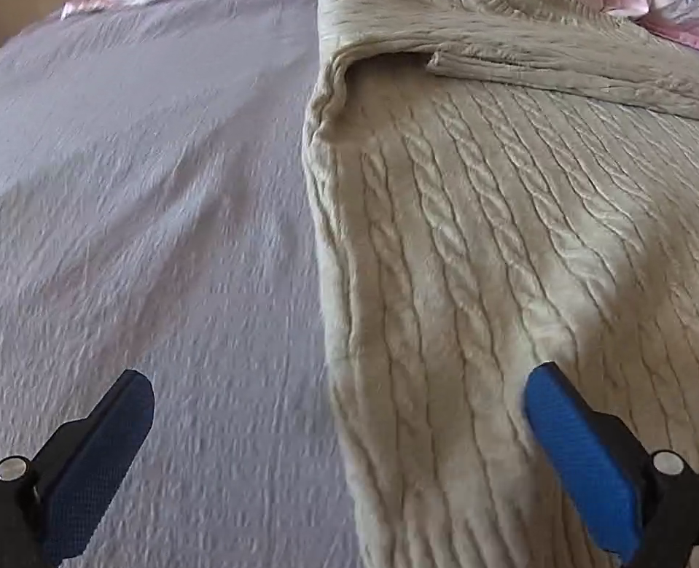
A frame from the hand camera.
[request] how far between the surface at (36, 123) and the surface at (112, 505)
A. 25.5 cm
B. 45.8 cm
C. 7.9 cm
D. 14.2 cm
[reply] A. 25.5 cm
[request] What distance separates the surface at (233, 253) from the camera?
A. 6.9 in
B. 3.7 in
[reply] A. 6.9 in
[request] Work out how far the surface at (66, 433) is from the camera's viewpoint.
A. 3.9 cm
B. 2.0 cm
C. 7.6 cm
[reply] C. 7.6 cm
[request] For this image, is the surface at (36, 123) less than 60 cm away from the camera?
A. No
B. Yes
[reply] B. Yes
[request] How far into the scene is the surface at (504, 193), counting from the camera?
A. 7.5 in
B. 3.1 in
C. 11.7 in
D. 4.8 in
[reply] A. 7.5 in
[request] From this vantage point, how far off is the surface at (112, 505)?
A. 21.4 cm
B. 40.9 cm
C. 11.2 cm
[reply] C. 11.2 cm
